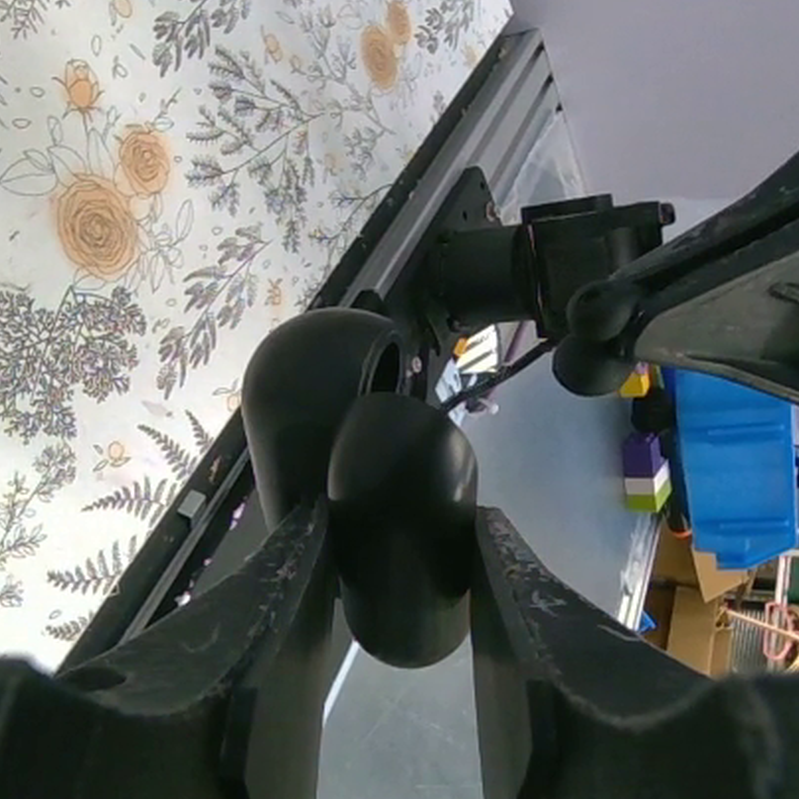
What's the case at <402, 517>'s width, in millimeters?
22 mm
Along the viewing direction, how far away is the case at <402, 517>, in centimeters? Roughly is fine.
12 cm
